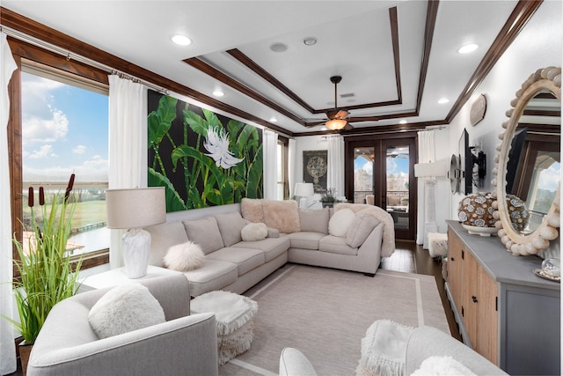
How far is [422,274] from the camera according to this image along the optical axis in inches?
151

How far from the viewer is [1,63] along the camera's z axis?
6.09ft

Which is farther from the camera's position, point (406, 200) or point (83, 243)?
point (406, 200)

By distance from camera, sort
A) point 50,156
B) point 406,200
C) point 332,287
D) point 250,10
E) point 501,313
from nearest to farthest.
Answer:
point 501,313 → point 250,10 → point 50,156 → point 332,287 → point 406,200

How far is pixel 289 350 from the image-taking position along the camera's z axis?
35.1 inches

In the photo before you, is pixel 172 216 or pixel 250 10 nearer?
pixel 250 10

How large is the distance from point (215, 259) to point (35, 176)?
175 centimetres

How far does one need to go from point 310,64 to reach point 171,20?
1.66m

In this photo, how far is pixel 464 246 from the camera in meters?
2.20

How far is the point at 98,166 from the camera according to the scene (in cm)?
264

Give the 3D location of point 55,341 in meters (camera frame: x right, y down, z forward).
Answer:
(-0.84, 0.57, 1.02)

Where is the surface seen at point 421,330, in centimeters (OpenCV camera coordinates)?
(58, 59, 114)

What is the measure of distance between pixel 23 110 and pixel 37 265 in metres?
1.28

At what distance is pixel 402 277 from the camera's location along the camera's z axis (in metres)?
3.70

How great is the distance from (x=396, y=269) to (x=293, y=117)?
3229 mm

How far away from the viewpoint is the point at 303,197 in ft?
20.2

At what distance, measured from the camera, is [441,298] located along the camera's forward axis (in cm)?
304

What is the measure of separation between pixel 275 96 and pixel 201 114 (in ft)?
3.84

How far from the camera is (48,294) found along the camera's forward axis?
1.63 meters

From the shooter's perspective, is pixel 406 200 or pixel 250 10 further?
pixel 406 200

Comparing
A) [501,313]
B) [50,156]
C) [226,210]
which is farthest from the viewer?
[226,210]

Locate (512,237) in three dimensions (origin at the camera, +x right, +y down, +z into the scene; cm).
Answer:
(149, 32, 176)

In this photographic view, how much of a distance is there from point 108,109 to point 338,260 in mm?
3322
